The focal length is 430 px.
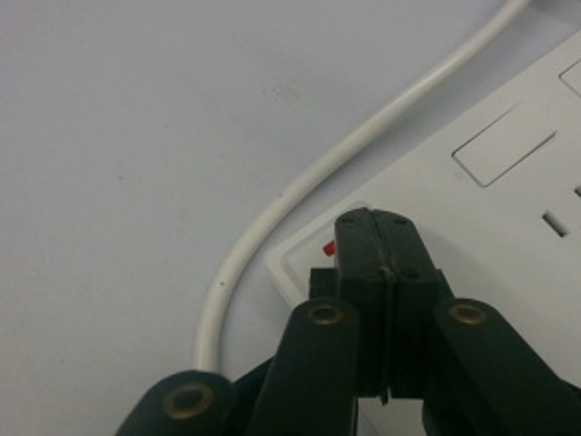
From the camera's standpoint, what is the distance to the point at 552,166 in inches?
4.53

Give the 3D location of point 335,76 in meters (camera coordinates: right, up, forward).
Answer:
(0.017, 0.054, 0.164)

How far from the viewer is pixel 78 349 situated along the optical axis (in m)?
0.143

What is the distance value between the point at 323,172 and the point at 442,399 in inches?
3.53

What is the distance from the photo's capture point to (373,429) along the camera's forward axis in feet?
0.321

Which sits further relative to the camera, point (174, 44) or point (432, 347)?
point (174, 44)

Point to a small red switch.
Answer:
[329,251]

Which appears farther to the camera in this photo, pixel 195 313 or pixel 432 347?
pixel 195 313

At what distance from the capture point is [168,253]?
14.9 centimetres

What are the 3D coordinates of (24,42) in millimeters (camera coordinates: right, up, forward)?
(-108, 72, 188)

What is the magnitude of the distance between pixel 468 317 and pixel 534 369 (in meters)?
0.013

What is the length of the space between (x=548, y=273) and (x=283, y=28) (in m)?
0.133

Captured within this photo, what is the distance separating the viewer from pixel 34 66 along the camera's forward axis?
0.602 ft

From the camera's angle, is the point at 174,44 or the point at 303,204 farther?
the point at 174,44

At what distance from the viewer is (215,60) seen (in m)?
0.174

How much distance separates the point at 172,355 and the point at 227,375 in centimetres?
1.9

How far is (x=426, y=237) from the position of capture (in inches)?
4.45

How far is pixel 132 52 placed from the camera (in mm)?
180
